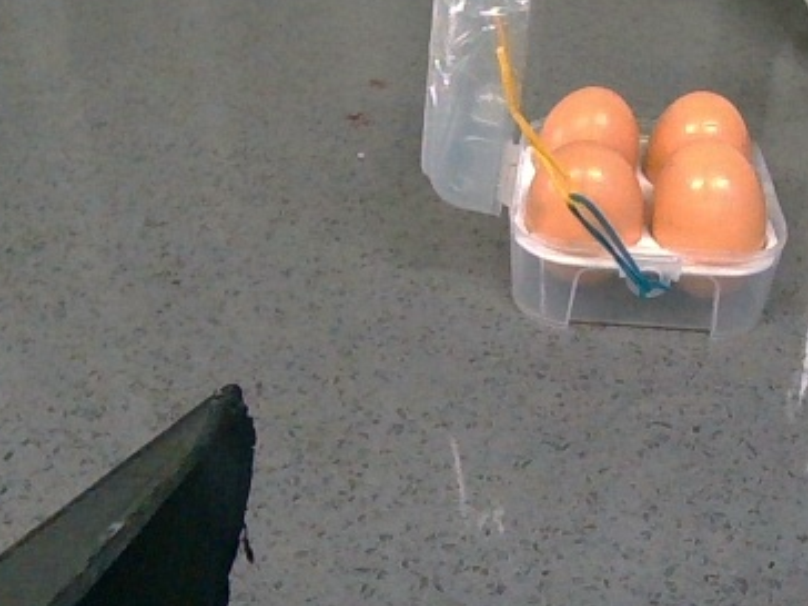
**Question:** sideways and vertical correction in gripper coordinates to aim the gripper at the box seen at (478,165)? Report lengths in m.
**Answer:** 0.027 m left; 0.062 m down

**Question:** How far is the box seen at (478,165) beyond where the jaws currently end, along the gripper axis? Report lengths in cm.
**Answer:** 19.6 cm

